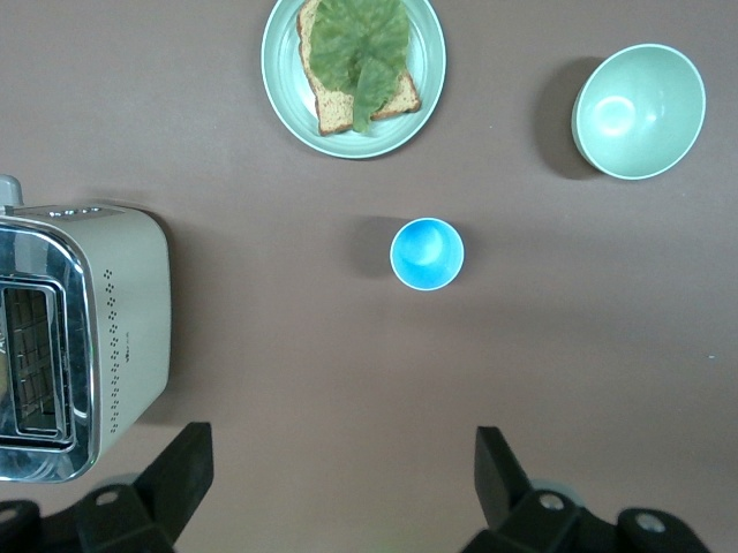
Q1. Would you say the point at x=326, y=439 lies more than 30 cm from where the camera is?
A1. yes

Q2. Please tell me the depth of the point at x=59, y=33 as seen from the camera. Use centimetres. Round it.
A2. Looks like 49 cm.

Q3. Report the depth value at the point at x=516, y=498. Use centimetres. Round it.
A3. The camera is 11 cm from the point at x=516, y=498.

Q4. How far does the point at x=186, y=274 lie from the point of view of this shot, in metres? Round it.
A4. About 0.55 m.

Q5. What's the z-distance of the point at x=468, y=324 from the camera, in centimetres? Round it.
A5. Close to 57 cm.

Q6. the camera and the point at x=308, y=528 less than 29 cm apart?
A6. no

